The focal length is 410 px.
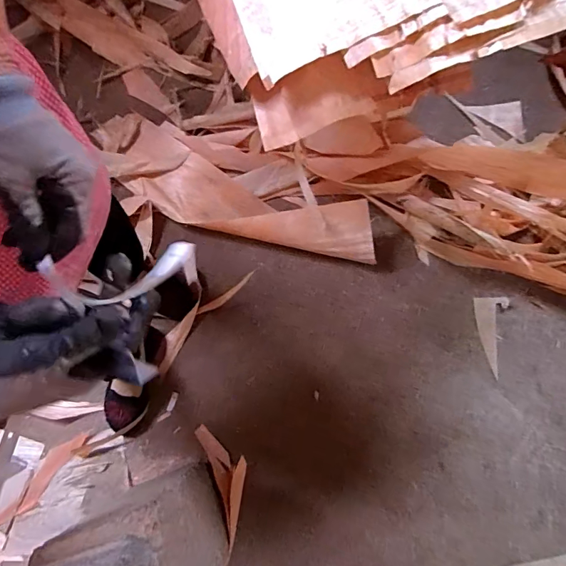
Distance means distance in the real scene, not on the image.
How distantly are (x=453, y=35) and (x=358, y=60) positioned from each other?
0.095 m

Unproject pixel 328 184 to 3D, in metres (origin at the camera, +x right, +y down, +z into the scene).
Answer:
(0.113, -0.244, 1.034)

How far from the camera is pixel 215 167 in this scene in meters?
1.053

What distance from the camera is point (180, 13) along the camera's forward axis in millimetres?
1185

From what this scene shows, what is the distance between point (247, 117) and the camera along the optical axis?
106.5 centimetres

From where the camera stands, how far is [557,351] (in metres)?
0.970

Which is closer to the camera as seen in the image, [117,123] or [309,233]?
[309,233]

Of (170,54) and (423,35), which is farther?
(170,54)

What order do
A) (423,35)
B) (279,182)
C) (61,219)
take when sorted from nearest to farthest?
(61,219)
(423,35)
(279,182)

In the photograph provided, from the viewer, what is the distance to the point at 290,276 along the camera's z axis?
102.0 centimetres

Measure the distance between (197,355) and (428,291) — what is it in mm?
576

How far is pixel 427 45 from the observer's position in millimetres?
422

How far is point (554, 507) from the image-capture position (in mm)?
893

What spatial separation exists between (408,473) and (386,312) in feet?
1.177

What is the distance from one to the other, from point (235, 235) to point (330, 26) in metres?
0.642

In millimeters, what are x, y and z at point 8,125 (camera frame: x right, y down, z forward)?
(-184, -106, 277)

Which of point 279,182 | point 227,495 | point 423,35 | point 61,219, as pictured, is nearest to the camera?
point 61,219

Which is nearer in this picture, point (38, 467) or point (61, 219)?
point (61, 219)

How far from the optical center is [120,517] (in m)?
0.562

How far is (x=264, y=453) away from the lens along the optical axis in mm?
927

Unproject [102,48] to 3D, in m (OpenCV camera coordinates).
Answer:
(-0.502, -0.653, 1.153)

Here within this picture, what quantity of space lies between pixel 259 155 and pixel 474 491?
0.926 m

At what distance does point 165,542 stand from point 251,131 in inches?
35.00
